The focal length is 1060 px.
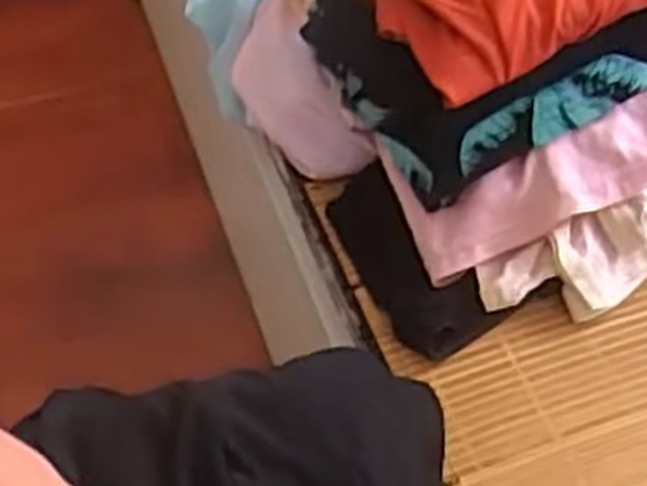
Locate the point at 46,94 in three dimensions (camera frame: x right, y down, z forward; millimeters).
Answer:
(-339, -182, 1309)

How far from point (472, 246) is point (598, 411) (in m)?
0.122

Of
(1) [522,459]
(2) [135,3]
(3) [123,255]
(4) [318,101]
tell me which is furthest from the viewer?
(2) [135,3]

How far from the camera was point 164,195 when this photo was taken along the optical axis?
1.141 metres

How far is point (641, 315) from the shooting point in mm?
652

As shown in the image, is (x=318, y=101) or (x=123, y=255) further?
(x=123, y=255)

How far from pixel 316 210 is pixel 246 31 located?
5.43 inches

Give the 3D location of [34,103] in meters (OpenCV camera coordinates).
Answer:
(-0.351, -0.170, 1.298)

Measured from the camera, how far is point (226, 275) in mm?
1155

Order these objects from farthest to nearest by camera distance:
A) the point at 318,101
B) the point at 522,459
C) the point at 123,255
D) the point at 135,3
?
the point at 135,3, the point at 123,255, the point at 318,101, the point at 522,459

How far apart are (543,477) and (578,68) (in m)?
0.252

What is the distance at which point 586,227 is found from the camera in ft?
2.085

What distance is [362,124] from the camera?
2.262 feet

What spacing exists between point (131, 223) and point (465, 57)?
620mm

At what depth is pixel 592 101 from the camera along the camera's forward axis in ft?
2.135

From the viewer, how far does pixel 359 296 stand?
668 mm

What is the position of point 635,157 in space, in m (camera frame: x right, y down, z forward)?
(0.191, -0.053, 0.641)

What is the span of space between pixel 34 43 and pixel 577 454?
0.999 m

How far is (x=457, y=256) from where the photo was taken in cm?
64.0

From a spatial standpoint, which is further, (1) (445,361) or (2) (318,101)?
(2) (318,101)

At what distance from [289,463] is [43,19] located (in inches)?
40.91

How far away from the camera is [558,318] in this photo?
0.655 meters

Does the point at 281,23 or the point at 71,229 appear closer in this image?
the point at 281,23
